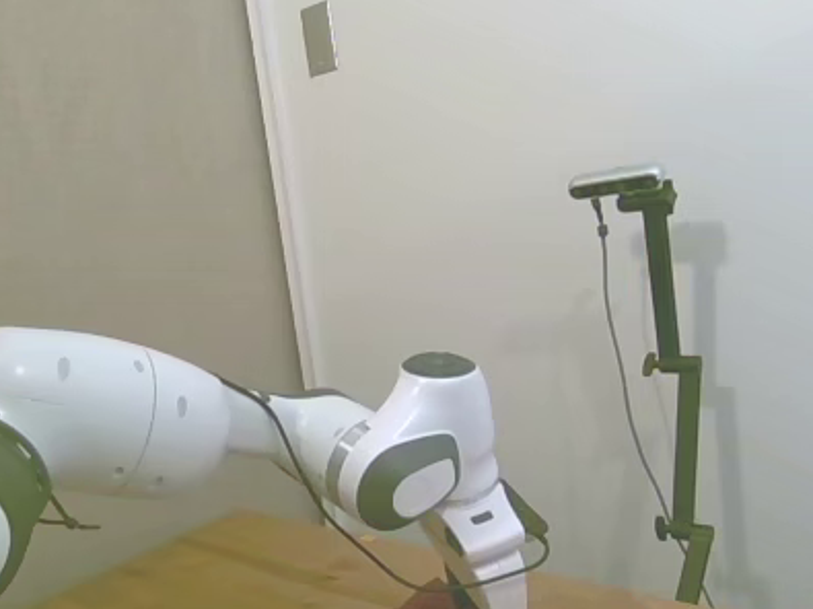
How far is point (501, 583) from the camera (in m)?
0.760
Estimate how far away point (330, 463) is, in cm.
72.2
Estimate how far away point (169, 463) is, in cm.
53.6
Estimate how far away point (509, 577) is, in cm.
76.1
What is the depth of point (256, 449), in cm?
73.4
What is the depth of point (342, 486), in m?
0.708
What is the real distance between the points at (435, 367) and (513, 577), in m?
0.213
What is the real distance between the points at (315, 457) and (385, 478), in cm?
8.4
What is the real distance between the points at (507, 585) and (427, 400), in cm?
19.7
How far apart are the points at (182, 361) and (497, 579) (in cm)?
37.1
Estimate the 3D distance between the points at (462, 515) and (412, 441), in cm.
11.5
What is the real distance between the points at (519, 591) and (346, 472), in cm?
21.2
